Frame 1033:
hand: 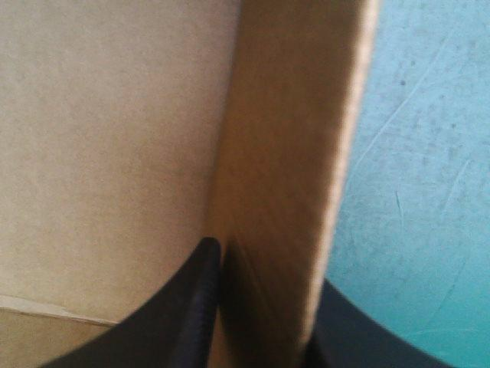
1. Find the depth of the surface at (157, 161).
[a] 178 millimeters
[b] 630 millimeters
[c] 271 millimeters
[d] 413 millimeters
a
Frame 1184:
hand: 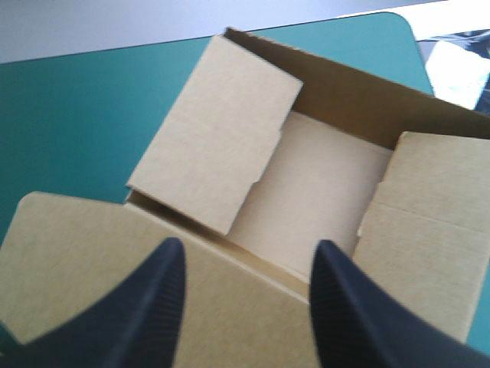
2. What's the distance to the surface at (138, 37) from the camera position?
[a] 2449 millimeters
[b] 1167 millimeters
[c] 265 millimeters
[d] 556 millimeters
d
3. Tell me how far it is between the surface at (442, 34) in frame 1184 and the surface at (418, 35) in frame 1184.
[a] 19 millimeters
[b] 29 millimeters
b
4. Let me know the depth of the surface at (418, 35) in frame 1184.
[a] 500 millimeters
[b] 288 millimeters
a
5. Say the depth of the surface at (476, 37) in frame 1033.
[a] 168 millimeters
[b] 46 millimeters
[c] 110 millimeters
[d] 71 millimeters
a
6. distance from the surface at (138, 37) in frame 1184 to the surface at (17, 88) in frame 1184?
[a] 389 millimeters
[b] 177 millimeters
b
